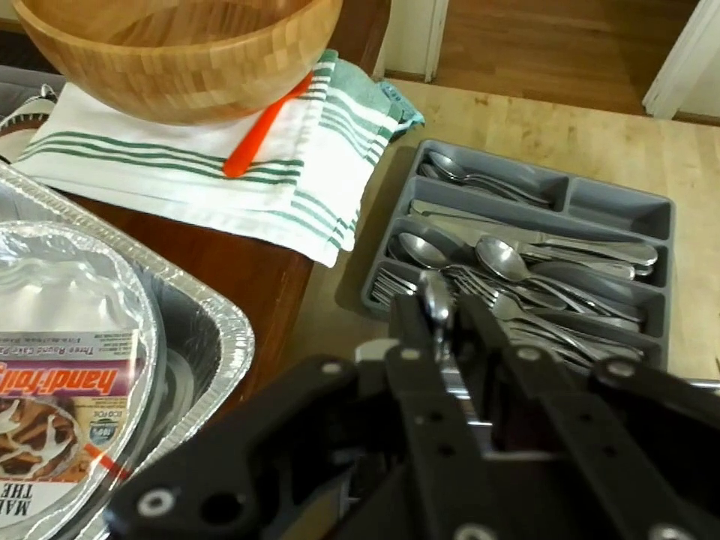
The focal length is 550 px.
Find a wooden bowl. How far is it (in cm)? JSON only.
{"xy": [184, 61], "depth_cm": 38.6}
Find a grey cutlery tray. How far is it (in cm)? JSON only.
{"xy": [601, 211], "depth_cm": 67.2}
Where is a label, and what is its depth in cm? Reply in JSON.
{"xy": [1, 415], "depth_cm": 36.3}
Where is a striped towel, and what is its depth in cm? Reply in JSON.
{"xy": [345, 137], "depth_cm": 53.7}
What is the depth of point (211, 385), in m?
0.334
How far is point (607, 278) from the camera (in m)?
0.591
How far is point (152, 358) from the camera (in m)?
0.337
